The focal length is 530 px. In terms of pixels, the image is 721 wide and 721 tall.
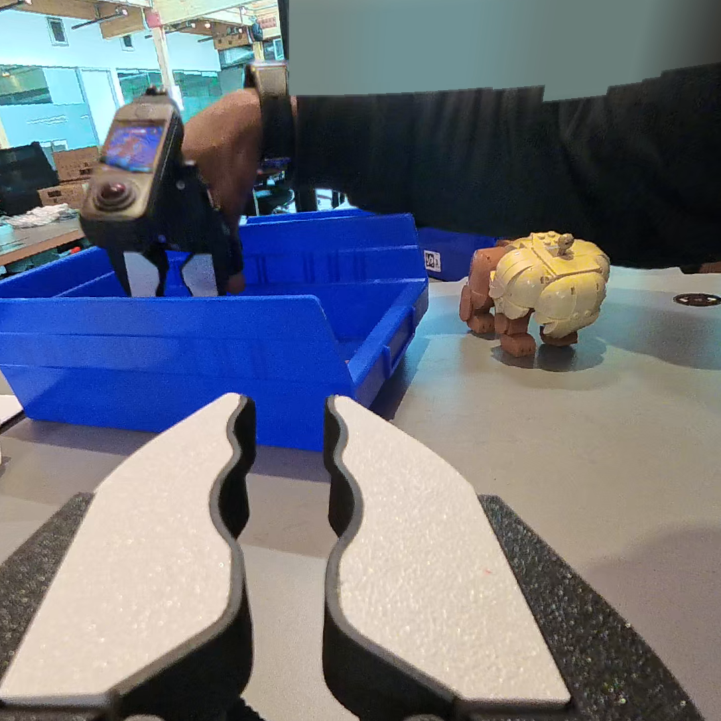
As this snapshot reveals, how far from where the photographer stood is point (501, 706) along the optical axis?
0.058 meters

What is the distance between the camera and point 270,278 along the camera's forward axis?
1.643 ft

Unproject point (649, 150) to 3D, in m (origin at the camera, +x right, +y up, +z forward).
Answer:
(0.170, 0.120, 0.378)

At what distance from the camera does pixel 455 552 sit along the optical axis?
0.265ft

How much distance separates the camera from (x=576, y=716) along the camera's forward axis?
58 mm

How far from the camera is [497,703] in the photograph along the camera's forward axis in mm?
59

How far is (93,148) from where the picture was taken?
2.678m

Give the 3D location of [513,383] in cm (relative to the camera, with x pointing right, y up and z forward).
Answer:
(10.3, -2.1, 39.3)

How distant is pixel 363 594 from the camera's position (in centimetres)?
7.1

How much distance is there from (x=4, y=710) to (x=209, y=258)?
389 millimetres

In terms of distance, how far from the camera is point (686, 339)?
0.437 metres

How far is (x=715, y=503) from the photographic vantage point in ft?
0.871

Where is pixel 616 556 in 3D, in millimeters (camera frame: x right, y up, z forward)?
(108, -86, 235)
